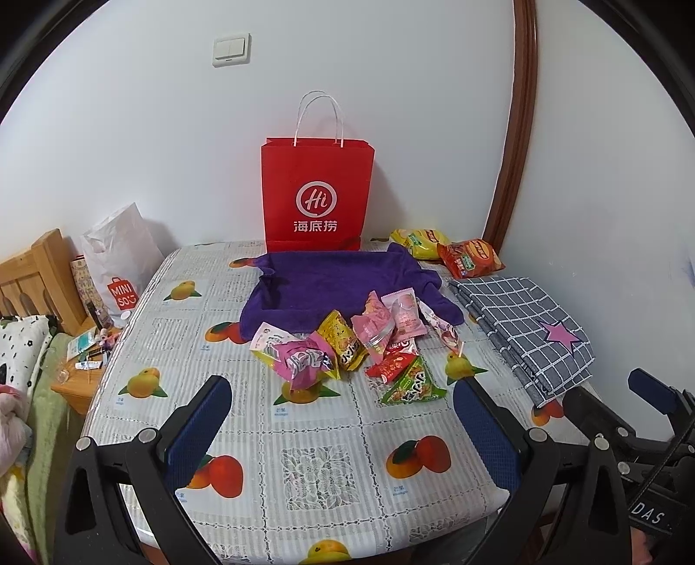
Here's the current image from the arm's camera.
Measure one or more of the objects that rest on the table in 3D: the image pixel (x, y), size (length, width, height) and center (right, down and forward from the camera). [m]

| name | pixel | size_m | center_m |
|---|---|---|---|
| green snack bag | [415, 383] | [0.090, 0.031, 0.060] | [0.090, 0.132, 0.316] |

